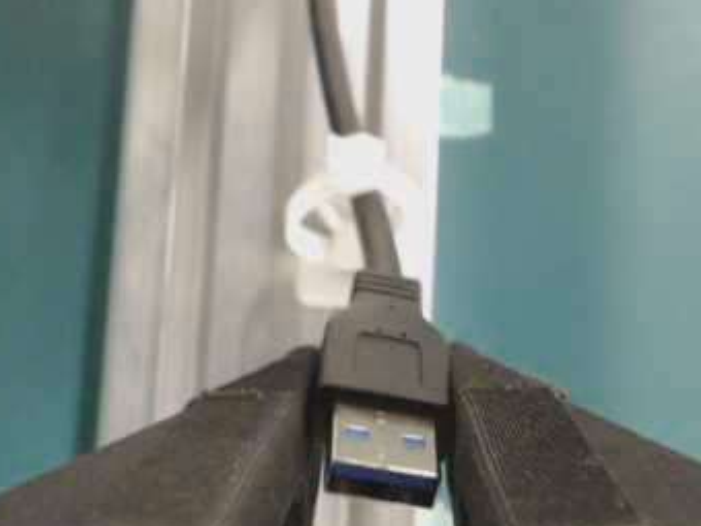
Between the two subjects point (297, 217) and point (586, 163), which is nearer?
point (297, 217)

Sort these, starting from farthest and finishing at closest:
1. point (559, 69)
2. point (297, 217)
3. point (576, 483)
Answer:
point (559, 69)
point (297, 217)
point (576, 483)

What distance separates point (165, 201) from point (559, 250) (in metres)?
0.082

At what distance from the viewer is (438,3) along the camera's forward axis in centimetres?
27.1

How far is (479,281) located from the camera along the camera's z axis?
272 mm

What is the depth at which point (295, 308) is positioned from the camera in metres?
0.251

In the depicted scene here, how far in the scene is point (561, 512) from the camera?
0.090 metres

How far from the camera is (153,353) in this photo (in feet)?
0.810

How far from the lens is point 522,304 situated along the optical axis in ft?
0.888

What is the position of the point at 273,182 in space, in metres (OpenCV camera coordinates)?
(-0.015, -0.016, 0.257)

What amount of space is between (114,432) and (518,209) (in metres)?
0.095

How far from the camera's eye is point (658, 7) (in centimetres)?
28.7

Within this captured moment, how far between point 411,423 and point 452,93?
0.468ft

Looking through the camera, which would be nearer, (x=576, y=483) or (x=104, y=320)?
(x=576, y=483)

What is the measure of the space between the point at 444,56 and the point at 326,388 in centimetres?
14.7

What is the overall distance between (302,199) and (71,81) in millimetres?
85

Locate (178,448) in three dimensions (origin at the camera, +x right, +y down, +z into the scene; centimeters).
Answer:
(-1.4, 1.5, 10.9)

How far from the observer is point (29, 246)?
10.76 inches

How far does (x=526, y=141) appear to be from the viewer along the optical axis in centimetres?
27.9

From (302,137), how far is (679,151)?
8.2 centimetres

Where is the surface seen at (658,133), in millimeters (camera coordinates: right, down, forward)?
(66, -28, 280)

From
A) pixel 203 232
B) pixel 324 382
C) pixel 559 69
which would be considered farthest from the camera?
pixel 559 69

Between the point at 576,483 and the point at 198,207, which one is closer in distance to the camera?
the point at 576,483
